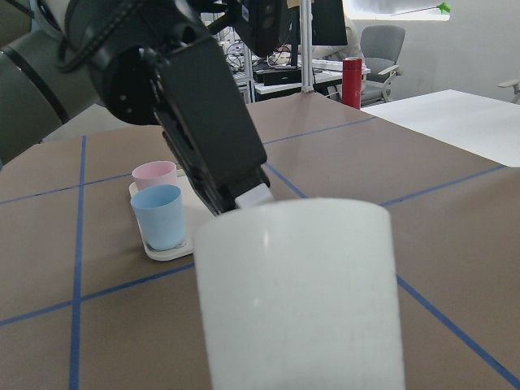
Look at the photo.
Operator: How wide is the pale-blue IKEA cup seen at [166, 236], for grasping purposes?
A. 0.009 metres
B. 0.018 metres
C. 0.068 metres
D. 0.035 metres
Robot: C
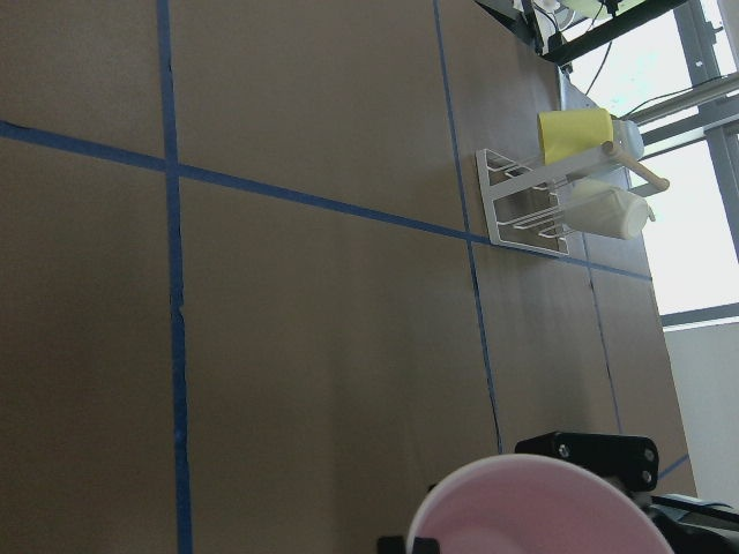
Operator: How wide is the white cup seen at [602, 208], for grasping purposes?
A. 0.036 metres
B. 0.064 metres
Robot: B
